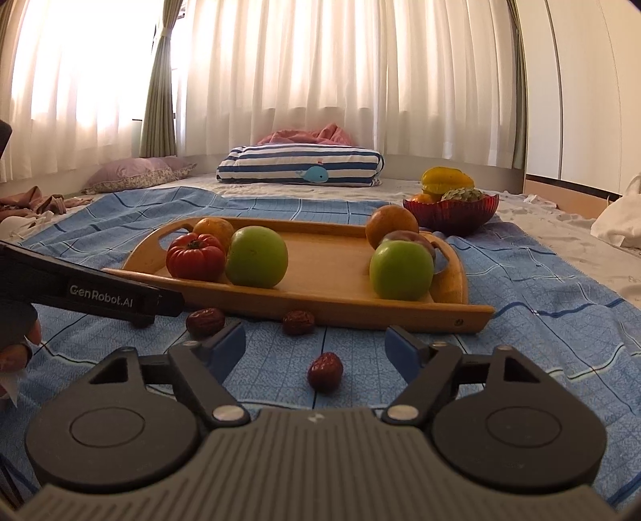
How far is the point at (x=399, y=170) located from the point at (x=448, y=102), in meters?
It comes to 0.531 meters.

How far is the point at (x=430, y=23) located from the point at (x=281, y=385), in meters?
It comes to 2.038 meters.

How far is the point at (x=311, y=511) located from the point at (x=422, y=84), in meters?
It comes to 1.903 meters.

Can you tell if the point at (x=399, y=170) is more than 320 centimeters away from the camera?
no

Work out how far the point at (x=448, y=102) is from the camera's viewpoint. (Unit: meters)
That's 1.478 meters.

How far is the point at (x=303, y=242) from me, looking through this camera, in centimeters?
The point at (x=303, y=242) sits about 42.6 centimeters away.

